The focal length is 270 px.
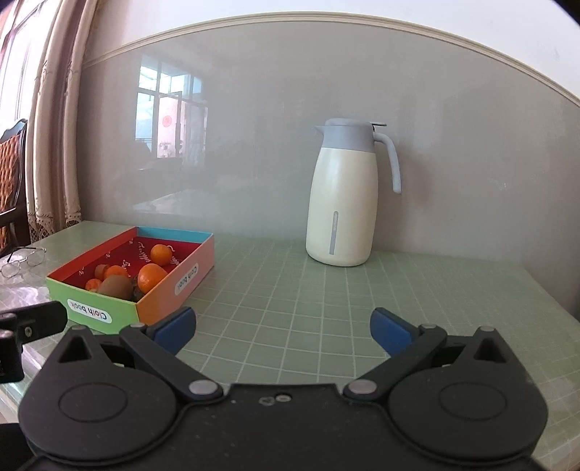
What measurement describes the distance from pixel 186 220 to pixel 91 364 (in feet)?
2.12

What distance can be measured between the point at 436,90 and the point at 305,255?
1.564 feet

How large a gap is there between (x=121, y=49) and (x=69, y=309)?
759mm

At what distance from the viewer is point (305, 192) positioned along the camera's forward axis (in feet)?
1.92

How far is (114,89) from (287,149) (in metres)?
0.57

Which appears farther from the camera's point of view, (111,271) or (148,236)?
(148,236)

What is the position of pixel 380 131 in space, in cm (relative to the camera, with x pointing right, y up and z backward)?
(20.5, 24.6, -51.5)

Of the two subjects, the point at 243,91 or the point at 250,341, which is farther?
the point at 243,91

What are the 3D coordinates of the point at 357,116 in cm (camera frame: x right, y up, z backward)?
(15.7, 27.8, -51.5)

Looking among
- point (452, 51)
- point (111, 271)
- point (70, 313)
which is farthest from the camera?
point (452, 51)

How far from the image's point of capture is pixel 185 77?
54.6cm

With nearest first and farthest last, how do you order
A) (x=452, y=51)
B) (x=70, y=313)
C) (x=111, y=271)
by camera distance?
(x=70, y=313) → (x=111, y=271) → (x=452, y=51)

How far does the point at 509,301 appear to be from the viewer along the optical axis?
14.07 inches

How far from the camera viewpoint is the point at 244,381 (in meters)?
0.23

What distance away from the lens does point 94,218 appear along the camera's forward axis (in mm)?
724

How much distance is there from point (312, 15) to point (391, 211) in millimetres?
494

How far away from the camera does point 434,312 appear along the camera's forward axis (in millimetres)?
347

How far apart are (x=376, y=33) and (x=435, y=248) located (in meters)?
0.52

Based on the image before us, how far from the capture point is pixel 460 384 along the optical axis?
0.05 meters

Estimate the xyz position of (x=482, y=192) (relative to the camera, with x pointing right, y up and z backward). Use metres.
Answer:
(0.466, 0.129, -0.502)

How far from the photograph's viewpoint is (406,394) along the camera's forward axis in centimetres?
5.1

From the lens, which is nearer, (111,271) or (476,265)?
(111,271)

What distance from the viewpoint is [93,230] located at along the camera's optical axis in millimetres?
594
